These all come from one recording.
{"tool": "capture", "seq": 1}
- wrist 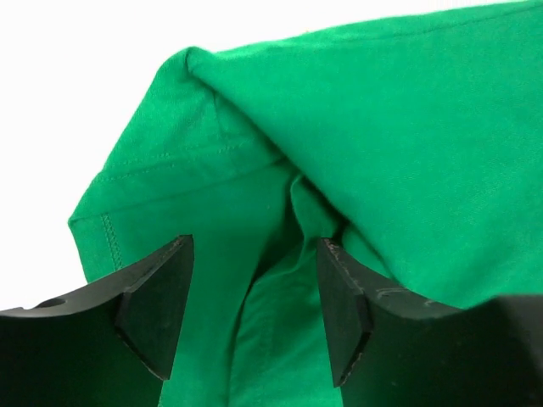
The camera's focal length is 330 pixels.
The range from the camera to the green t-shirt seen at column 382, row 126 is 15.2 cm.
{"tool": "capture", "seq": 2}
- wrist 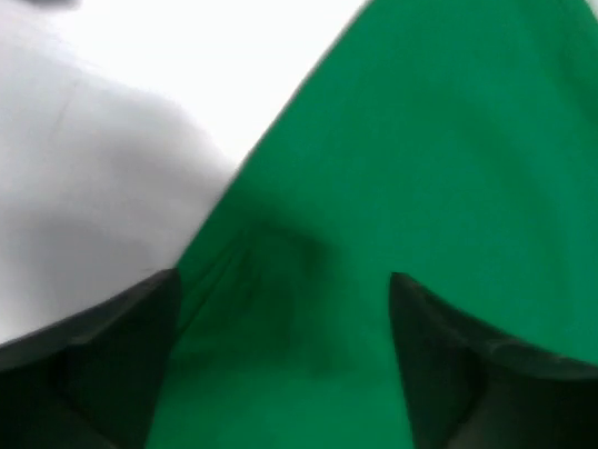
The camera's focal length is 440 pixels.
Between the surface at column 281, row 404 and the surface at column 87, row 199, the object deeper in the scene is the surface at column 281, row 404.
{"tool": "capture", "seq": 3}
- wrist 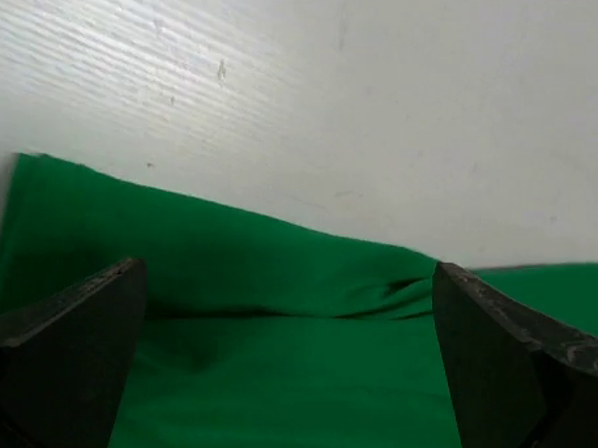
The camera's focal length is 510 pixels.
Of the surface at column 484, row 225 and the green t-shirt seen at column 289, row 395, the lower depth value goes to the green t-shirt seen at column 289, row 395.
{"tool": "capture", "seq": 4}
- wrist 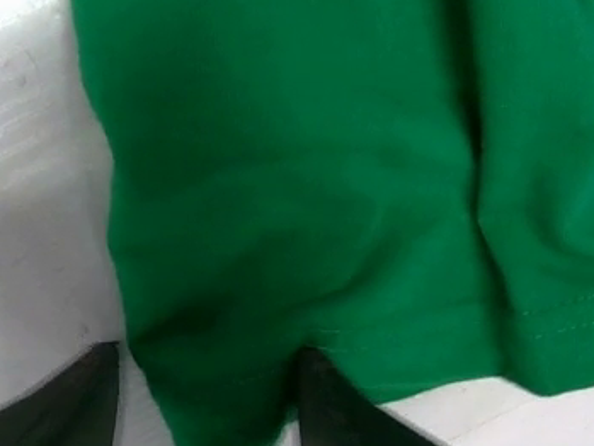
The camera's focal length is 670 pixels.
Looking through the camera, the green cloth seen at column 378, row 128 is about 14.4 cm away.
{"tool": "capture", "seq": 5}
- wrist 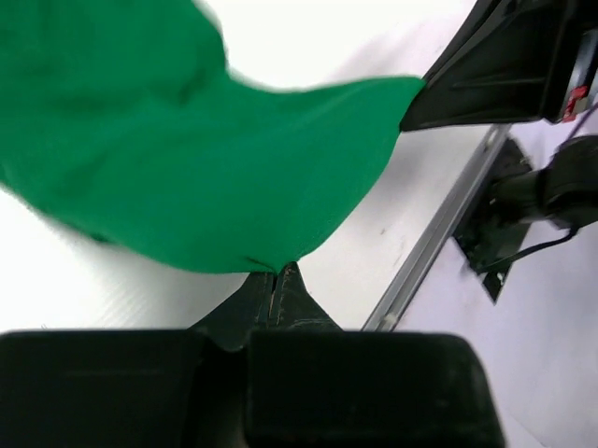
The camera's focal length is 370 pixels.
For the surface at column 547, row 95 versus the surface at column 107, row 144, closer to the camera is the surface at column 547, row 95.
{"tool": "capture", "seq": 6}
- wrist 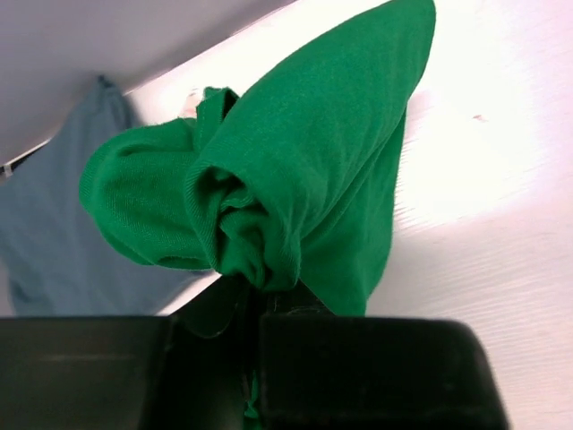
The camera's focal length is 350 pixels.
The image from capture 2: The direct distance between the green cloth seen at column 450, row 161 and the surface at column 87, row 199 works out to 15.4 cm.
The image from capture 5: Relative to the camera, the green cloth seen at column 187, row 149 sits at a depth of 25.1 cm.
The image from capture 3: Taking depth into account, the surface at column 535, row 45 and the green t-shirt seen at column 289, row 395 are 24.7 cm apart.
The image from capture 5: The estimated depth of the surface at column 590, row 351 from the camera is 58.0 cm.
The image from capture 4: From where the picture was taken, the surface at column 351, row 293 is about 15.3 cm away.
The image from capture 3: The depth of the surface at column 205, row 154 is 22.3 cm.
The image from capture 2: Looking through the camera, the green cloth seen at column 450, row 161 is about 20.0 cm away.
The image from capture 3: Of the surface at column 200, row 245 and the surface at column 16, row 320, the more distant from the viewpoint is the surface at column 200, row 245.
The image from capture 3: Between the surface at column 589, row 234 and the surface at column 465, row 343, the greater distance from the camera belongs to the surface at column 589, row 234.
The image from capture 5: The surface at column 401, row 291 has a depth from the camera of 38.6 cm.
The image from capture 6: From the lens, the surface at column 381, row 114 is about 15.1 cm away.
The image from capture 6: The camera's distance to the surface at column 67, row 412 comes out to 3.0 cm.
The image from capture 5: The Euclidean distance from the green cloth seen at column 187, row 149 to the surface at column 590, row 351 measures 68.8 cm.
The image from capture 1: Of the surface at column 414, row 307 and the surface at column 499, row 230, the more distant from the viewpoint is the surface at column 499, row 230.
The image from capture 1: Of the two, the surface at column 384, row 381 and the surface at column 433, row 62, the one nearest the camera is the surface at column 384, row 381.
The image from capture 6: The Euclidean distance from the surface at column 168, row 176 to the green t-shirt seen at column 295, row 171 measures 4.8 cm.
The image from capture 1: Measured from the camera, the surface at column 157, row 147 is 15.0 cm away.
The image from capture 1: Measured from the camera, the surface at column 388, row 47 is 15.3 cm away.
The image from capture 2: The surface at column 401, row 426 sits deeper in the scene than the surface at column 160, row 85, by 7.1 cm.
